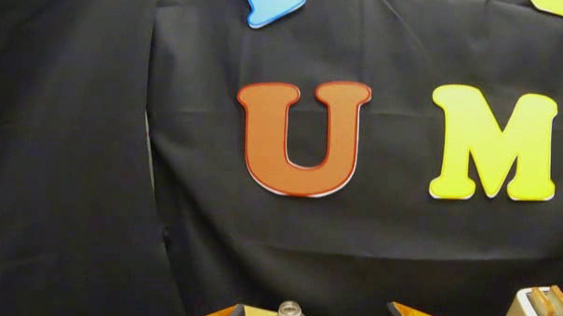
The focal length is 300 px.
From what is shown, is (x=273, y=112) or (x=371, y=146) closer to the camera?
(x=371, y=146)

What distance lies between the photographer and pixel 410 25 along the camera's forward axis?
605mm

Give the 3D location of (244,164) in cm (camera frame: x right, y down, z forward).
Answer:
(-9.4, 1.6, 73.9)

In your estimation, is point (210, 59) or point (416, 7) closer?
point (416, 7)

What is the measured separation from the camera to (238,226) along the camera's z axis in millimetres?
733

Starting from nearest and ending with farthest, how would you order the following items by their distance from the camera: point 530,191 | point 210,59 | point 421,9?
1. point 530,191
2. point 421,9
3. point 210,59

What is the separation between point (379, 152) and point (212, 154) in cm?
41.5

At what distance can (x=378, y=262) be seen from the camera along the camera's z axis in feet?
2.03

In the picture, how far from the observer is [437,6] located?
57.3 cm

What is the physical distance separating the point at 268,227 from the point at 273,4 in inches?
26.51

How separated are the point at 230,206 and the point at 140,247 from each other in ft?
0.97

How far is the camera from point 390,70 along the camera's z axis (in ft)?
2.07

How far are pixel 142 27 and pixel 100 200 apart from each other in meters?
0.54

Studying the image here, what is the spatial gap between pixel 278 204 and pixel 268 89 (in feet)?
1.06

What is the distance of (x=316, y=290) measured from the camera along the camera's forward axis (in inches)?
26.06

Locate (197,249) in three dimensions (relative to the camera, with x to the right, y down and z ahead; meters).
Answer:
(-0.250, 0.292, 0.798)

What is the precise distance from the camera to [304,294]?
671 millimetres

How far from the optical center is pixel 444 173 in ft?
1.94

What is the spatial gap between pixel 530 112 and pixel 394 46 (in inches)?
15.10

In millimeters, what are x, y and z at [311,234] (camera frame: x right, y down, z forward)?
(68, 205, 675)

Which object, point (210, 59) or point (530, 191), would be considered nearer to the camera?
point (530, 191)

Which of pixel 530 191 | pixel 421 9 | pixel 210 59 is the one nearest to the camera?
pixel 530 191

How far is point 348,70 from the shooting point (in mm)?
662
